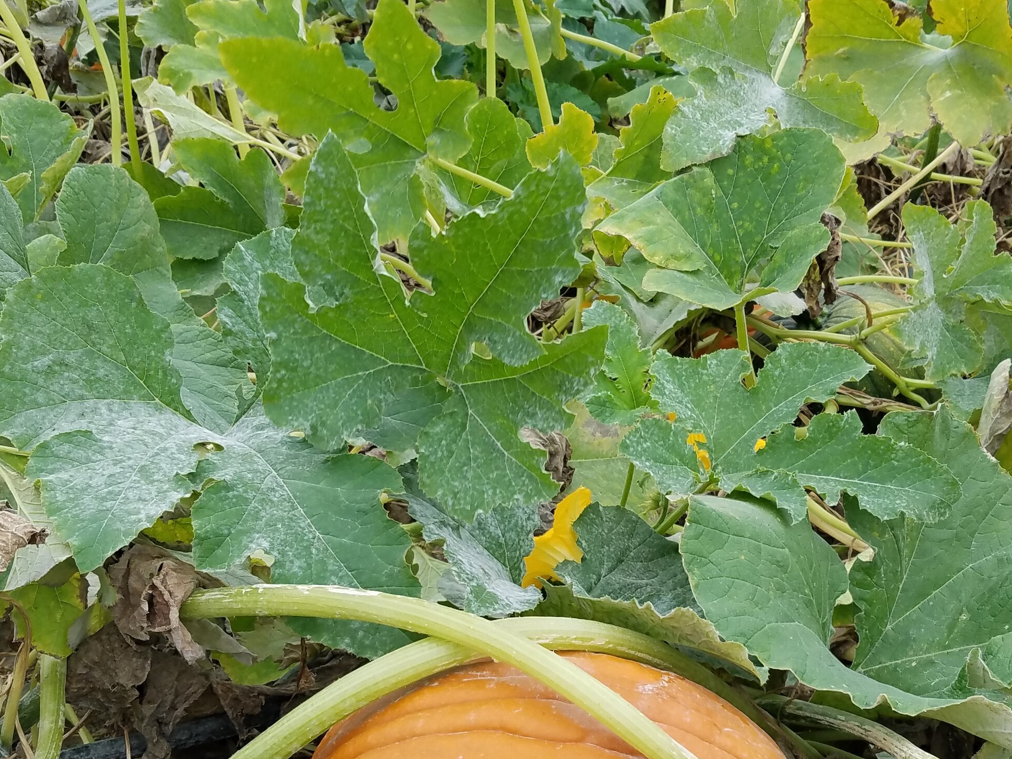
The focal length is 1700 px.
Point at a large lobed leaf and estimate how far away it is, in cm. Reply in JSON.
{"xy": [431, 338], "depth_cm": 96.6}
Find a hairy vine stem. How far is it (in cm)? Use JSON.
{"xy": [336, 709], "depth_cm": 94.7}
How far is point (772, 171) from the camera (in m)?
1.129
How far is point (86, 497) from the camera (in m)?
0.894
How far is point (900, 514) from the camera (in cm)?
101.7
